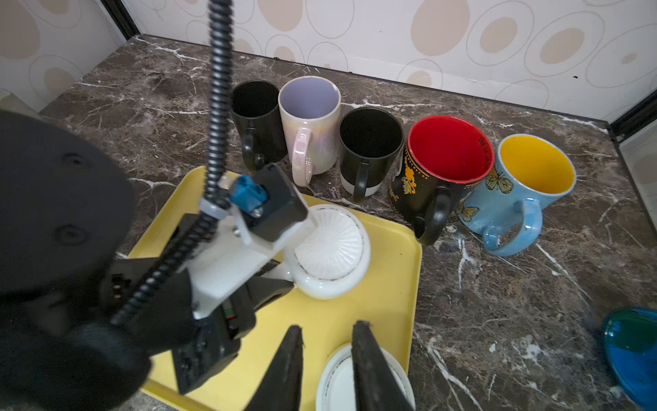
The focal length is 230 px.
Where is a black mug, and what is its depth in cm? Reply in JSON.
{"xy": [370, 130], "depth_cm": 34.7}
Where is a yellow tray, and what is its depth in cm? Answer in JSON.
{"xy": [379, 301], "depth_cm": 29.7}
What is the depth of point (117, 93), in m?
0.486
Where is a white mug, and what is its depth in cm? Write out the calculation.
Position in the image: (309, 97)
Endpoints: (285, 135), (337, 125)
Apparent size = √((337 - 285)² + (135 - 125)²) = 53 px
Physical size ≈ 7.6 cm
Distance from the camera = focal length · physical size / apparent size = 230 · 7.6 / 53 = 33.0 cm
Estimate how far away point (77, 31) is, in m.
0.535
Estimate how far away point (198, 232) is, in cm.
10.5
